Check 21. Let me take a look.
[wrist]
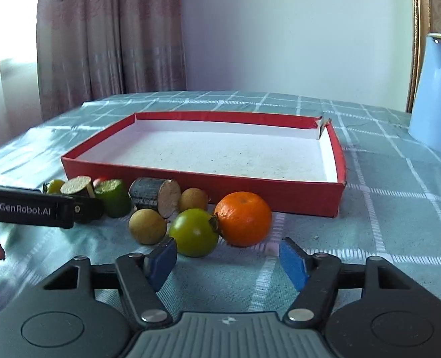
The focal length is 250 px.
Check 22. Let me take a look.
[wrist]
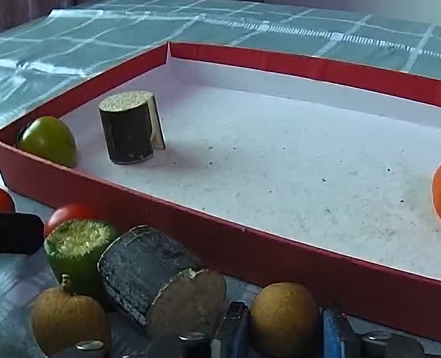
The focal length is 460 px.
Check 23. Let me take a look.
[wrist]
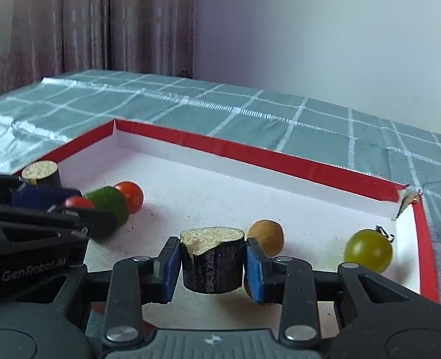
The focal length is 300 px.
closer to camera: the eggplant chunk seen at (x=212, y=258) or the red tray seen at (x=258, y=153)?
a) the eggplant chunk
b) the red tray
a
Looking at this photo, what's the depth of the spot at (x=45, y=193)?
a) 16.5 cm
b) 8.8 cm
a
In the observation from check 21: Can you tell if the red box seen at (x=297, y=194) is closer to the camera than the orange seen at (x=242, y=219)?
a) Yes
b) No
b
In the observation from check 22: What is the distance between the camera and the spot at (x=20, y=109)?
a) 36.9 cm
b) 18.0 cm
a
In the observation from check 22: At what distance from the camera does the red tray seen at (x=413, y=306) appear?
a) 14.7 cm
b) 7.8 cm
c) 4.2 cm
a
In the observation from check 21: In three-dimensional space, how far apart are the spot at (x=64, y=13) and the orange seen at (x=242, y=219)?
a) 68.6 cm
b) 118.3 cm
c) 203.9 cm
b
